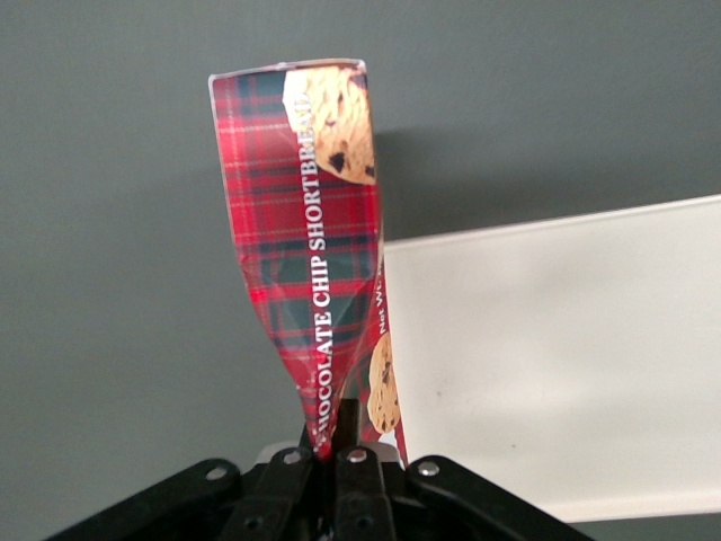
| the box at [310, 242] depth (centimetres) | 12 |
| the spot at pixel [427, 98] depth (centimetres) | 28 |
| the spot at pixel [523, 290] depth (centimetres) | 32 |
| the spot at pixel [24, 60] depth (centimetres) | 28 |
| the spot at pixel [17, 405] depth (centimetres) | 38 |
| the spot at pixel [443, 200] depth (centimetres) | 30 |
